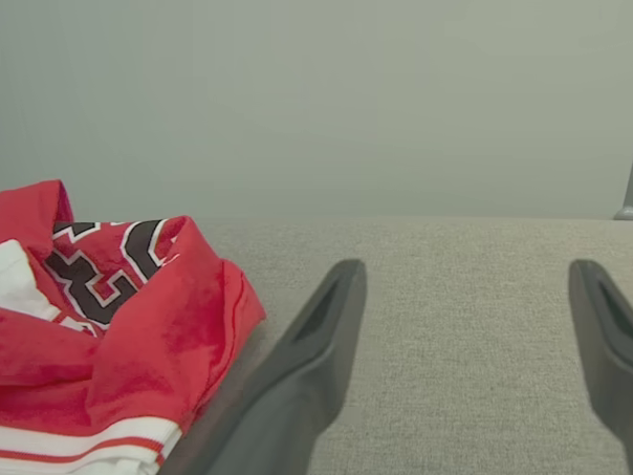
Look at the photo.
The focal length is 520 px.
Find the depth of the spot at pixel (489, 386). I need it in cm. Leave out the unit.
26.0
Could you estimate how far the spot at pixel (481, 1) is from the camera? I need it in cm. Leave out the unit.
59.5
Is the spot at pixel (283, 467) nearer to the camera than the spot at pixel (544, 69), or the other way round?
spot at pixel (283, 467)
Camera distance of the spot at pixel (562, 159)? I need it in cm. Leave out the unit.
66.5
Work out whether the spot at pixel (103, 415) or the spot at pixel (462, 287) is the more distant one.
spot at pixel (462, 287)
